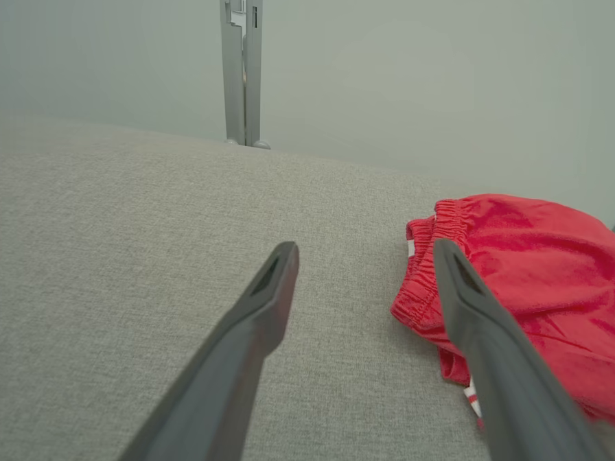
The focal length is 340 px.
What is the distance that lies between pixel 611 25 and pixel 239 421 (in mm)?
845

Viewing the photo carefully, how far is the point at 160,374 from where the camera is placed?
191 millimetres

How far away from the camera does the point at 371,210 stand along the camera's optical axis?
33.9 cm

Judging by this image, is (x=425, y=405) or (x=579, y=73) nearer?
(x=425, y=405)

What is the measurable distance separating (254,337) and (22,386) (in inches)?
6.88

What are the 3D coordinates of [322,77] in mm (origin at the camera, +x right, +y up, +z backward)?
(30, 311, -678)

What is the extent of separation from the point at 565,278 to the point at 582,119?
2.146 feet

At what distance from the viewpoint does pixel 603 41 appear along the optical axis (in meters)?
0.547

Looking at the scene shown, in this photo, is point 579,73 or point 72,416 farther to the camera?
point 579,73

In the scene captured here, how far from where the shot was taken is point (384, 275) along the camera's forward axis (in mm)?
263

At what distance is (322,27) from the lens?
2.055 ft

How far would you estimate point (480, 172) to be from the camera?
73.4 centimetres

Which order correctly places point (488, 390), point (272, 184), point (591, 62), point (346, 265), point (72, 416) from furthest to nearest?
point (591, 62) > point (272, 184) > point (346, 265) > point (72, 416) > point (488, 390)

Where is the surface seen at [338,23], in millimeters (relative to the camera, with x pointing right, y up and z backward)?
(58, 388, -619)

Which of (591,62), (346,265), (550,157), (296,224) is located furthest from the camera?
(550,157)

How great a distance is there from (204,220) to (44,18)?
69.1 centimetres

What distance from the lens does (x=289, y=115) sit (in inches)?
28.94

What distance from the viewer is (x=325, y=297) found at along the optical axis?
9.46 inches

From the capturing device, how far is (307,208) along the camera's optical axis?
1.079ft

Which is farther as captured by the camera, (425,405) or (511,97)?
(511,97)

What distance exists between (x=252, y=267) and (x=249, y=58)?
1.852 feet

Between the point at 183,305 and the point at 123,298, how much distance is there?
3.6cm

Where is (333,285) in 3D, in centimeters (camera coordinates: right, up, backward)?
(1.9, -4.1, -24.9)
